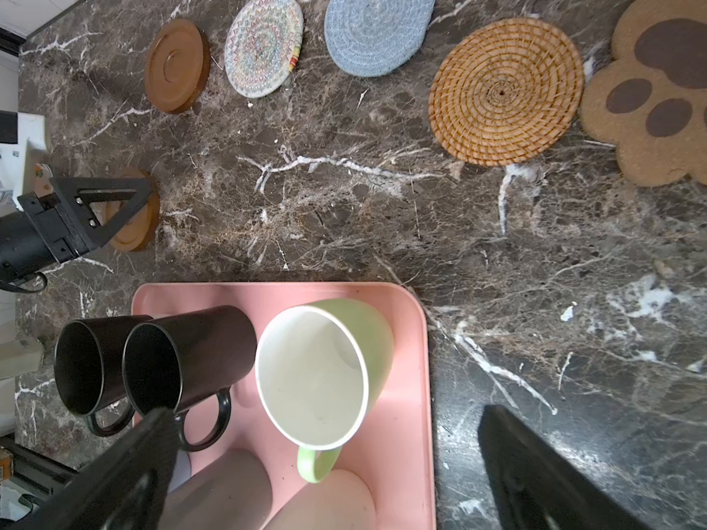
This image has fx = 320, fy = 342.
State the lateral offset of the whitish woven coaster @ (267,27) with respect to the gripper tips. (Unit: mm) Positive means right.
-63
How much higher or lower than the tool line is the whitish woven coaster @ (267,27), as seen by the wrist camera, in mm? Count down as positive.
-127
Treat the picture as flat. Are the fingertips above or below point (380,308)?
below
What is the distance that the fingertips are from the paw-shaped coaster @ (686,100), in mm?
283
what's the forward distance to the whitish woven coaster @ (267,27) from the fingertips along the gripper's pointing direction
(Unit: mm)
348
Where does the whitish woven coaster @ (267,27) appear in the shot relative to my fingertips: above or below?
above
